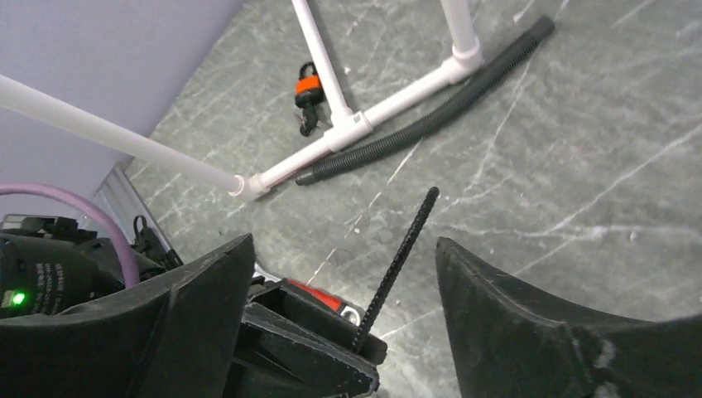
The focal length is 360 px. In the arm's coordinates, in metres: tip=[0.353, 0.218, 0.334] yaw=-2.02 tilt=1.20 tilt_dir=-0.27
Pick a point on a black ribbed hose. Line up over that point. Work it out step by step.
Black ribbed hose: pixel (403, 138)
Spot straight below the gripper: (468, 283)
Gap right in the image ~ -0.066 m
Gap up in the image ~ 0.191 m
Image right, in the arm's axes = (cos(yaw), sin(yaw)) = (cos(-2.02), sin(-2.02)) = (-0.434, -0.901)
Image up, in the arm's axes = (-sin(yaw), cos(yaw)) = (0.901, -0.434)
Move = gap right * image right + gap up * image up = -0.066 * (-0.434, -0.901) + 0.191 * (0.901, -0.434) = (0.201, -0.023) m
New position = tip + move = (0.353, 0.218) + (0.201, -0.023) = (0.554, 0.195) m
Distance to move = sqrt(0.201**2 + (-0.023)**2) = 0.202 m
Lined up before the move (within 0.02 m)? 0.202 >= 0.02, so no
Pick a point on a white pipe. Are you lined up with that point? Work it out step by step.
White pipe: pixel (22, 99)
Spot straight below the gripper: (468, 283)
Gap right in the image ~ -0.312 m
Gap up in the image ~ 0.146 m
Image right, in the arm's axes = (cos(yaw), sin(yaw)) = (cos(-2.02), sin(-2.02)) = (-0.434, -0.901)
Image up, in the arm's axes = (-sin(yaw), cos(yaw)) = (0.901, -0.434)
Move = gap right * image right + gap up * image up = -0.312 * (-0.434, -0.901) + 0.146 * (0.901, -0.434) = (0.267, 0.218) m
New position = tip + move = (0.353, 0.218) + (0.267, 0.218) = (0.620, 0.436) m
Distance to move = sqrt(0.267**2 + 0.218**2) = 0.345 m
Lined up (within 0.02 m)? 0.345 >= 0.02, so no
